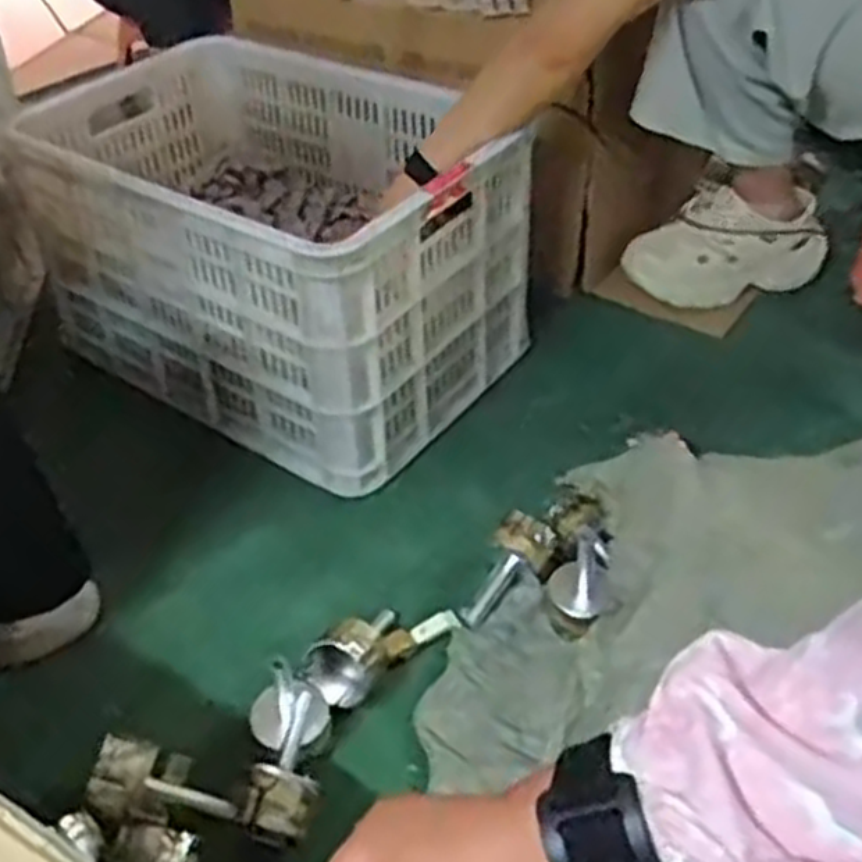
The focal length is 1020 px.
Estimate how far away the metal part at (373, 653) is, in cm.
87.8
